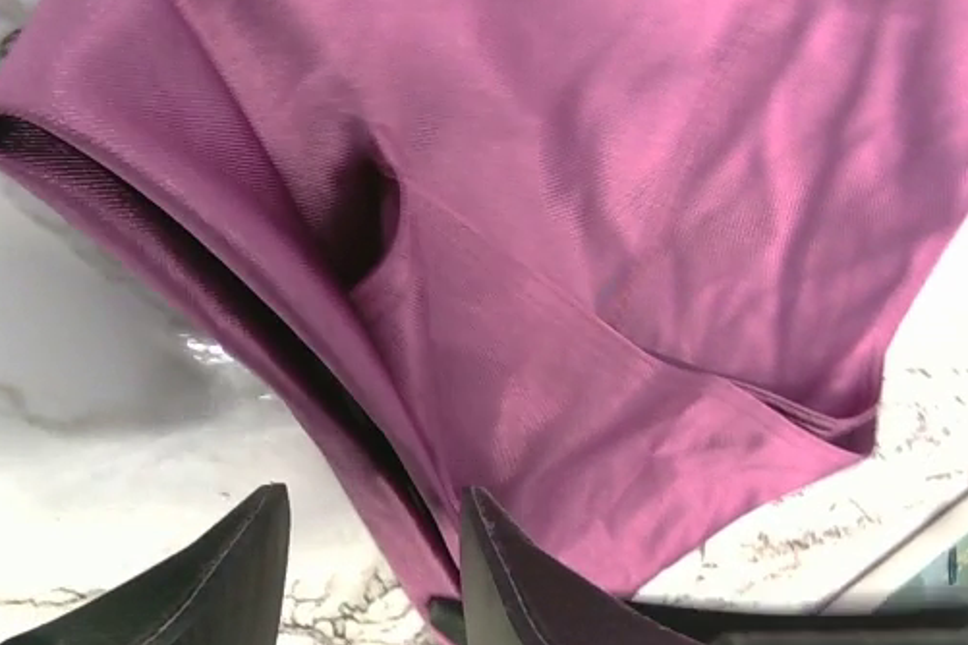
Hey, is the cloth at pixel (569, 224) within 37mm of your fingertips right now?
no
